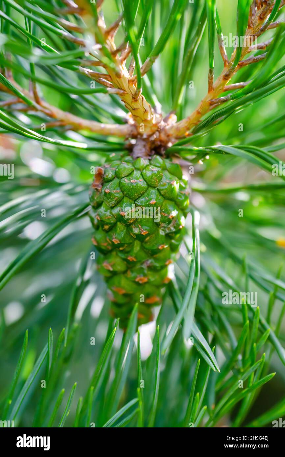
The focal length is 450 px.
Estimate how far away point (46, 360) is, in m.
0.127
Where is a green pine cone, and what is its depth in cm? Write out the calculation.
Position in the image: (137, 229)
Endpoints: (125, 326), (141, 158)
Size in pixels = √((141 − 125)² + (326 − 158)²) = 169 px
Real size ≈ 4.8 cm
Depth = focal length × real size ÷ size in pixels = 450 × 4.8 ÷ 169 = 12.8 cm
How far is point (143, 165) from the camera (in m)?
0.125
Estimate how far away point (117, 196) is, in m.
0.123
